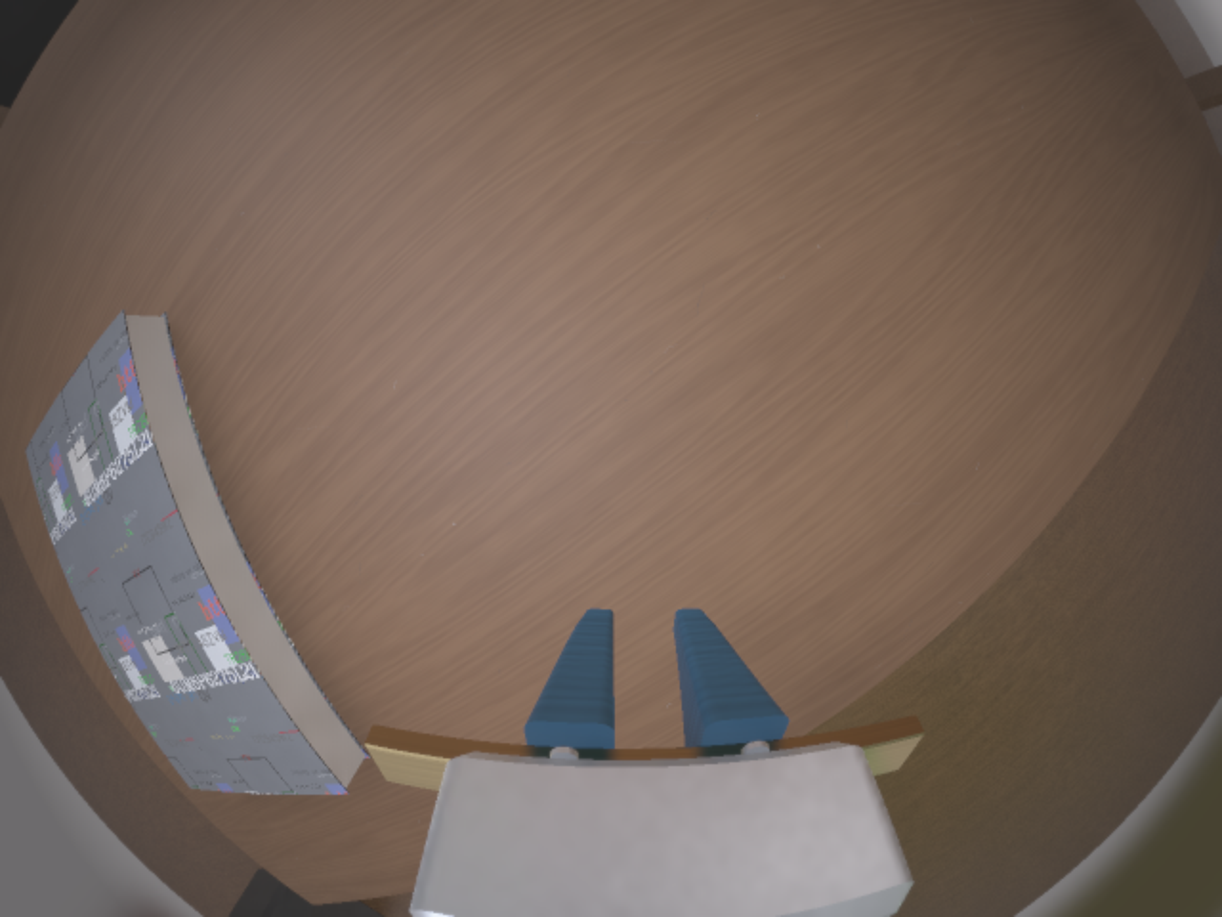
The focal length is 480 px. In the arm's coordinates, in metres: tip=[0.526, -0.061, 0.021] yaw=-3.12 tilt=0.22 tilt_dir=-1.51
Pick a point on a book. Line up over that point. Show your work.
Book: pixel (176, 579)
Going straight down, the gripper lands at: (636, 556)
Error right in the picture ≈ -0.198 m
Error up in the picture ≈ -0.016 m
Picture right, in the arm's axes = (cos(yaw), sin(yaw)) = (cos(-3.12), sin(-3.12)) = (-1.000, -0.022)
Picture up, in the arm's axes = (-sin(yaw), cos(yaw)) = (0.022, -1.000)
Move = error right * picture right + error up * picture up = -0.198 * (-1.000, -0.022) + (-0.016) * (0.022, -1.000) = (0.198, 0.020) m
New position = tip + move = (0.526, -0.061) + (0.198, 0.020) = (0.724, -0.041) m
Distance to move = sqrt(0.198^2 + 0.020^2) = 0.199 m
Lined up to begin with (within 0.02 m)? 0.199 >= 0.02, so no
